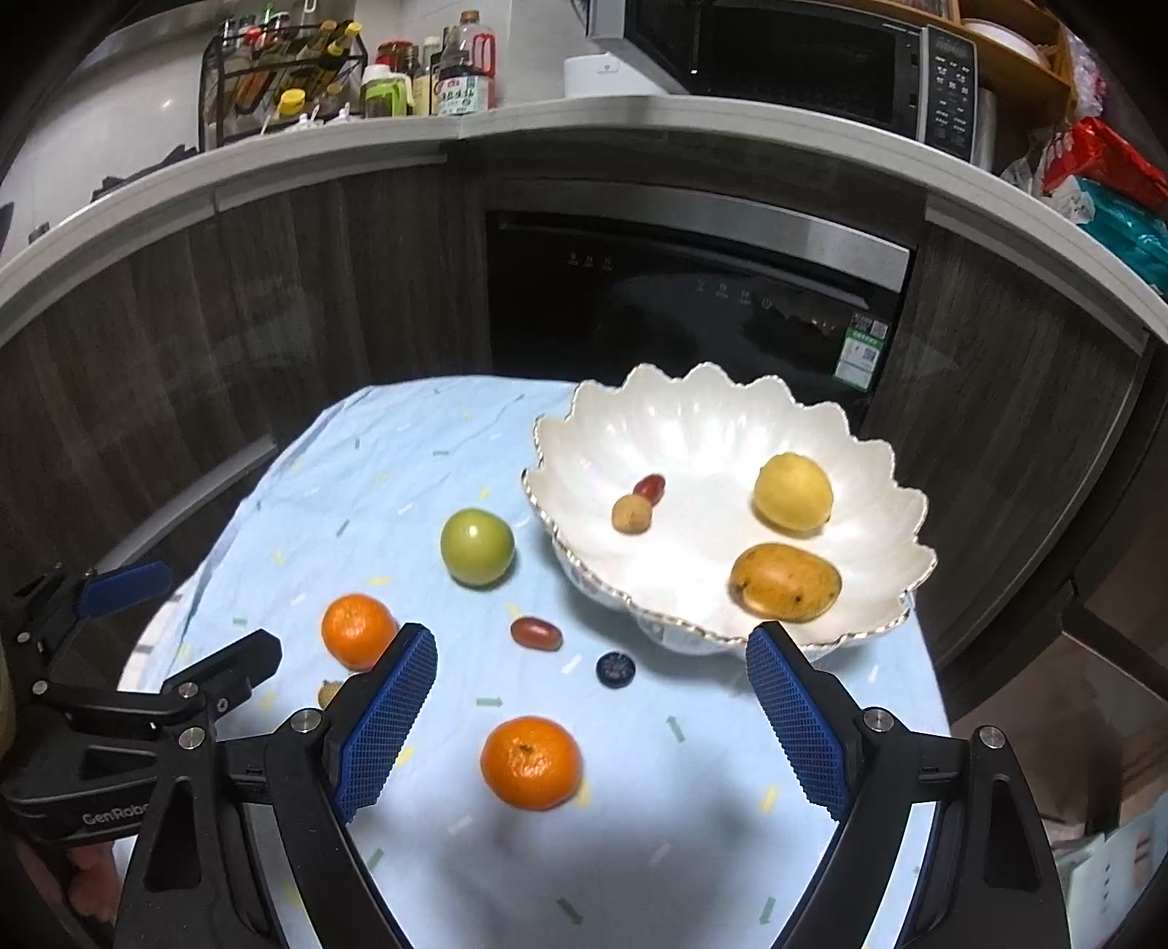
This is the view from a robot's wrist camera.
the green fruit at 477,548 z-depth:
0.267 m
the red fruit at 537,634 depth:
0.252 m
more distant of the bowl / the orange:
The bowl
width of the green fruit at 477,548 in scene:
0.048 m
